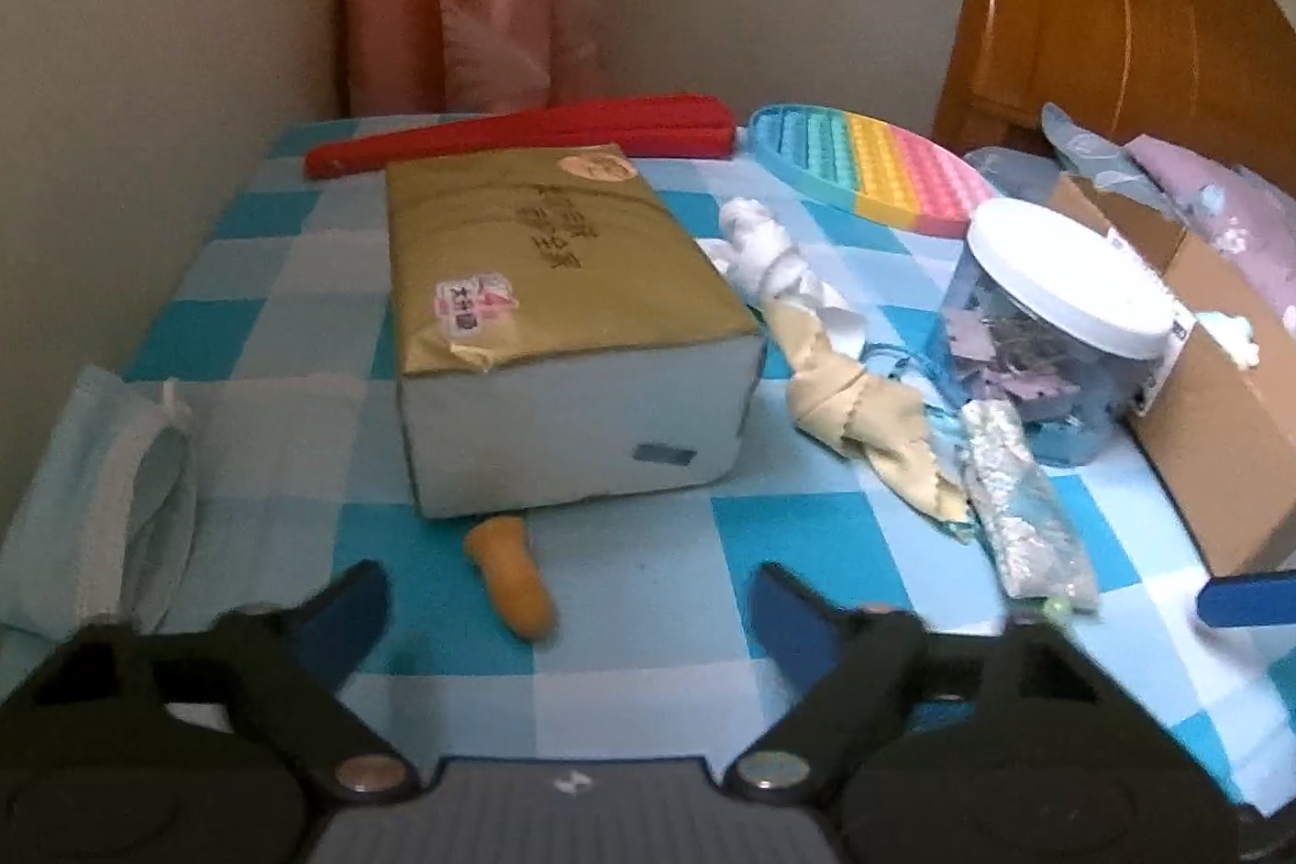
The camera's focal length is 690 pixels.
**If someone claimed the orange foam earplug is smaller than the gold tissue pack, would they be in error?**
no

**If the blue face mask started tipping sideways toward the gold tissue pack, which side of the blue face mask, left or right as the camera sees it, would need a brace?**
right

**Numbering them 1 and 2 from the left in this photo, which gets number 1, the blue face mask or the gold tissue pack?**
the blue face mask

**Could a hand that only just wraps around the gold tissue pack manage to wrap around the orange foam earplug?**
yes

